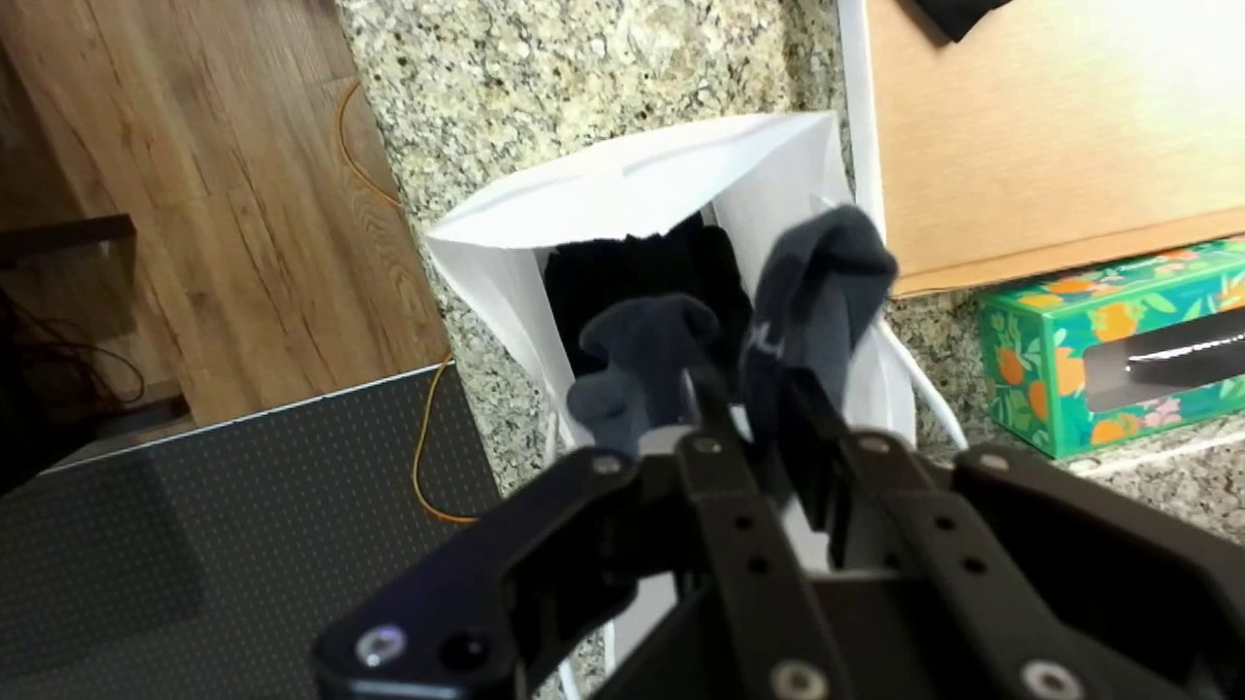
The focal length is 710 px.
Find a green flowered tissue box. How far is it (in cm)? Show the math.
Pixel: (1065, 319)
Edges: (1104, 266), (1141, 435)
Span in the image = √((1141 - 1104)² + (435 - 266)²) = 173 px
Real span ≈ 13.3 cm
Distance from the camera = focal length × real span / span in the image = 710 × 13.3 / 173 = 54.6 cm
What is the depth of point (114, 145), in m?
1.248
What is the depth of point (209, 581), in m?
1.484
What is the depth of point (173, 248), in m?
1.304
